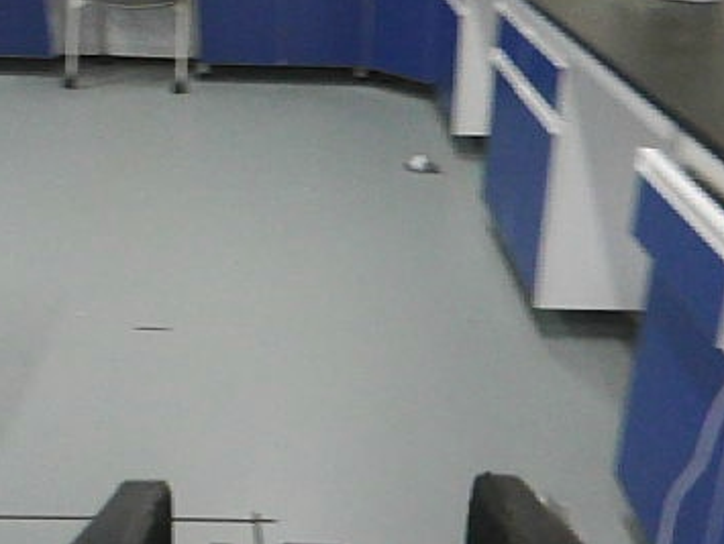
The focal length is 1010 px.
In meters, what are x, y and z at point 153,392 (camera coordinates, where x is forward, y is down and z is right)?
(2.138, 0.259, -0.447)

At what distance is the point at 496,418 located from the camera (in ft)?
6.950

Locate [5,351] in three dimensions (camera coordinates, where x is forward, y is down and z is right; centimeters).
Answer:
(226.7, 18.2, -81.4)

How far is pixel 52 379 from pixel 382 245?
44.45 inches

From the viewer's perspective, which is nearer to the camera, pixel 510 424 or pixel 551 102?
pixel 510 424

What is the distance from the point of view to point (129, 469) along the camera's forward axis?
187.7 cm

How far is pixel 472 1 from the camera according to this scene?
356.5cm

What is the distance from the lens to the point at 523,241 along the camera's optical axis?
2.593 m

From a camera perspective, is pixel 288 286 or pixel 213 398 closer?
pixel 213 398

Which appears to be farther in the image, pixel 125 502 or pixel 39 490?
pixel 39 490

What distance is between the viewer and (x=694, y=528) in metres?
1.452

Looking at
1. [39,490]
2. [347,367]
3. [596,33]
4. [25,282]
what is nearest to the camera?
[39,490]

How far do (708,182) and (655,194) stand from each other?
0.365 ft

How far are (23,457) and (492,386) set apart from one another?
100.5 centimetres

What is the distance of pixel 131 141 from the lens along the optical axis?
376.7cm

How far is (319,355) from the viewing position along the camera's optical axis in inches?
91.70

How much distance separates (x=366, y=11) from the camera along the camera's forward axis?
15.161 ft

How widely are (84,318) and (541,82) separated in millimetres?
1231

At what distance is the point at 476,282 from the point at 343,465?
3.137ft

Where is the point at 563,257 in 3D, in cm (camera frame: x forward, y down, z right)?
(240.6, -3.2, 47.4)

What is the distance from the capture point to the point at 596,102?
2240mm

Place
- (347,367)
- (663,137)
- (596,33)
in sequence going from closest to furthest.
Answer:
(663,137), (596,33), (347,367)

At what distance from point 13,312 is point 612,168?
146.5cm
